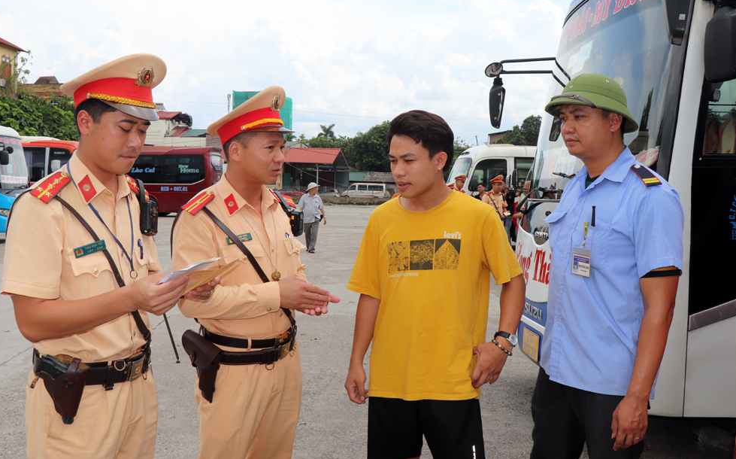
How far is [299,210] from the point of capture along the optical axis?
2676mm

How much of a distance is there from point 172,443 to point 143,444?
1.59 meters

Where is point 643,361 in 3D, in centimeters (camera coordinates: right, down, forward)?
(100, 48, 188)

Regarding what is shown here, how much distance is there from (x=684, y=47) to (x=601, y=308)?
1744 mm

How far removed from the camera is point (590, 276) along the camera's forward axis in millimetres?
2062

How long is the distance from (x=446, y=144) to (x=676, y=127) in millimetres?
1526

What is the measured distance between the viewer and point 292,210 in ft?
8.91

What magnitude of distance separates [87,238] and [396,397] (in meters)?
1.33

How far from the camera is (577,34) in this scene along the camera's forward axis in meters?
3.91

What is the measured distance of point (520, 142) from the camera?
161 ft

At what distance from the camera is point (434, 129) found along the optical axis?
2.13 meters

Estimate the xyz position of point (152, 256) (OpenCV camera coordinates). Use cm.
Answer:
(-90, 11, 215)

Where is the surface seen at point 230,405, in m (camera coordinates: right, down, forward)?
(-0.56, 0.72, 2.12)

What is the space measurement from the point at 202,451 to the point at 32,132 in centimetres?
2463

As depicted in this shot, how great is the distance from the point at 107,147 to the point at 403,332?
4.38ft

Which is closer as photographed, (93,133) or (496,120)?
(93,133)

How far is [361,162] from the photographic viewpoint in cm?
5297

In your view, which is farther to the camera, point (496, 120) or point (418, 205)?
point (496, 120)

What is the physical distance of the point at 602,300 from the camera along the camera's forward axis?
204 cm

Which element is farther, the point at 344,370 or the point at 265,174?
the point at 344,370

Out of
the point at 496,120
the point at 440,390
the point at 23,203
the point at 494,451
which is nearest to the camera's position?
the point at 23,203

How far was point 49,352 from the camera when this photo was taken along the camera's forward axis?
1.72 meters

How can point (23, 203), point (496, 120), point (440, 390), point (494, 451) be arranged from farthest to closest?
point (496, 120), point (494, 451), point (440, 390), point (23, 203)
